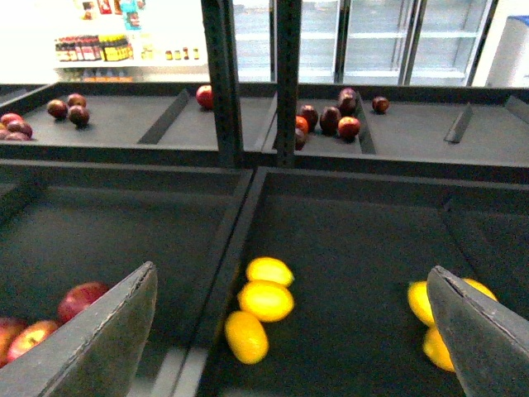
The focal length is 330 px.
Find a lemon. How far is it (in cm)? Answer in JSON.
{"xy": [267, 299], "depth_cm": 54.4}
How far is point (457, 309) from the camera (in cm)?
8.7
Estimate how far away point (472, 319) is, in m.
0.081
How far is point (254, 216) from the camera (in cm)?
71.7
